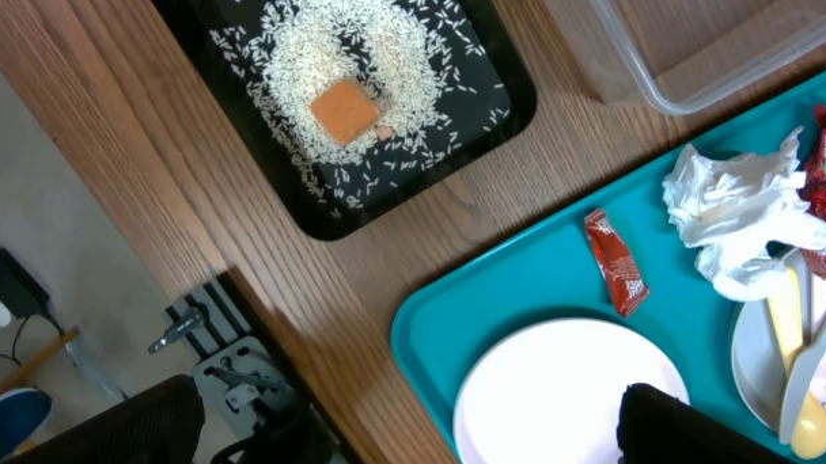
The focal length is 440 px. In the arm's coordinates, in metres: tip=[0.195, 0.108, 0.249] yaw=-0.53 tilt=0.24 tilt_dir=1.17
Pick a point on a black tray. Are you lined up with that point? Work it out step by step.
Black tray: pixel (326, 217)
Going straight down, the gripper lands at: (421, 216)
Offset right in the picture ≈ -0.075 m
Offset up in the picture ≈ -0.001 m
Picture right, in the arm's axes = (cos(yaw), sin(yaw)) = (cos(-0.53), sin(-0.53)) = (0.863, -0.506)
Picture up, in the arm's axes = (-sin(yaw), cos(yaw)) = (0.506, 0.863)
Move = offset right × picture right + offset up × picture up = -0.075 × (0.863, -0.506) + (-0.001) × (0.506, 0.863) = (-0.065, 0.037) m
Target = tip + move = (0.195, 0.108) + (-0.065, 0.037) = (0.130, 0.145) m
Distance to move = √((-0.065)² + 0.037²) = 0.075 m
Lined up (within 0.02 m)? 0.075 ≥ 0.02, so no
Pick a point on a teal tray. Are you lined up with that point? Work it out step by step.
Teal tray: pixel (533, 282)
Going straight down, the gripper lands at: (421, 216)
Offset right in the picture ≈ 0.090 m
Offset up in the picture ≈ -0.051 m
Picture right, in the arm's axes = (cos(yaw), sin(yaw)) = (cos(-0.53), sin(-0.53)) = (0.863, -0.506)
Picture up, in the arm's axes = (-sin(yaw), cos(yaw)) = (0.506, 0.863)
Move = offset right × picture right + offset up × picture up = 0.090 × (0.863, -0.506) + (-0.051) × (0.506, 0.863) = (0.052, -0.090) m
Target = tip + move = (0.195, 0.108) + (0.052, -0.090) = (0.247, 0.018) m
Distance to move = √(0.052² + (-0.090)²) = 0.104 m
Lined up (within 0.02 m)? 0.104 ≥ 0.02, so no
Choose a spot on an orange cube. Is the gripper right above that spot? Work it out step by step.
Orange cube: pixel (345, 109)
Going straight down, the gripper lands at: (421, 216)
Offset right in the picture ≈ -0.052 m
Offset up in the picture ≈ 0.079 m
Picture right, in the arm's axes = (cos(yaw), sin(yaw)) = (cos(-0.53), sin(-0.53)) = (0.863, -0.506)
Picture up, in the arm's axes = (-sin(yaw), cos(yaw)) = (0.506, 0.863)
Move = offset right × picture right + offset up × picture up = -0.052 × (0.863, -0.506) + 0.079 × (0.506, 0.863) = (-0.005, 0.094) m
Target = tip + move = (0.195, 0.108) + (-0.005, 0.094) = (0.190, 0.202) m
Distance to move = √((-0.005)² + 0.094²) = 0.094 m
Lined up (within 0.02 m)? 0.094 ≥ 0.02, so no
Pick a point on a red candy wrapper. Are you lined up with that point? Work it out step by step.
Red candy wrapper: pixel (629, 291)
Going straight down, the gripper lands at: (421, 216)
Offset right in the picture ≈ 0.158 m
Offset up in the picture ≈ -0.051 m
Picture right, in the arm's axes = (cos(yaw), sin(yaw)) = (cos(-0.53), sin(-0.53)) = (0.863, -0.506)
Picture up, in the arm's axes = (-sin(yaw), cos(yaw)) = (0.506, 0.863)
Move = offset right × picture right + offset up × picture up = 0.158 × (0.863, -0.506) + (-0.051) × (0.506, 0.863) = (0.111, -0.124) m
Target = tip + move = (0.195, 0.108) + (0.111, -0.124) = (0.306, -0.016) m
Distance to move = √(0.111² + (-0.124)²) = 0.166 m
Lined up (within 0.02 m)? 0.166 ≥ 0.02, so no
